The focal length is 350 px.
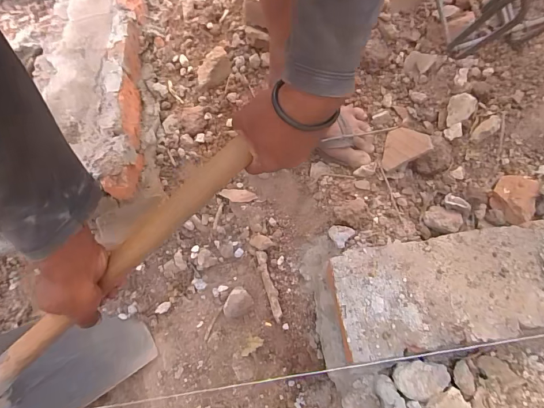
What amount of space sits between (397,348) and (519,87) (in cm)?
47.7

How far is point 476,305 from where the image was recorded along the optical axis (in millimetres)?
475

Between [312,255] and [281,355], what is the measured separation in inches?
7.75

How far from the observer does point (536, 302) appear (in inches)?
18.45

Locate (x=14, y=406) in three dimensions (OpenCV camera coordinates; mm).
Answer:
(-378, 297, 524)

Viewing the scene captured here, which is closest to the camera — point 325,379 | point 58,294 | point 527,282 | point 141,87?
point 58,294

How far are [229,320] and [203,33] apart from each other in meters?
0.615

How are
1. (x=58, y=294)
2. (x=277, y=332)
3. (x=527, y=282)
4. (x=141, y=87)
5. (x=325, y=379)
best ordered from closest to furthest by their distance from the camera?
(x=58, y=294) → (x=527, y=282) → (x=325, y=379) → (x=277, y=332) → (x=141, y=87)

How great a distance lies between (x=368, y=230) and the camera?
59.4 centimetres

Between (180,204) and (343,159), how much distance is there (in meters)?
0.360

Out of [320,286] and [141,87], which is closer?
[320,286]

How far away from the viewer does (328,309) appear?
56.6 centimetres

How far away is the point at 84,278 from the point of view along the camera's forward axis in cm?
37.4

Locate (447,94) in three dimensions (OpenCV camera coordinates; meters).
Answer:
(0.318, -0.197, 0.620)

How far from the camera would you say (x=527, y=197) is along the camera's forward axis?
542 millimetres

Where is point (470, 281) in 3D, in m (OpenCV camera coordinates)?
(0.283, 0.110, 0.491)

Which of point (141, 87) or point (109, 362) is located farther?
point (141, 87)

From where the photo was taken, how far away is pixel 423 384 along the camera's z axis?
0.474 meters

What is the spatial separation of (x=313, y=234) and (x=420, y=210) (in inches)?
7.71

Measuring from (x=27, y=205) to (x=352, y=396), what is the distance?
47.4cm

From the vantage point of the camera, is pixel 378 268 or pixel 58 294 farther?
pixel 378 268

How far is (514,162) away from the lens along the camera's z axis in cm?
57.6

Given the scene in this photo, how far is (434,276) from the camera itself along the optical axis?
19.78 inches
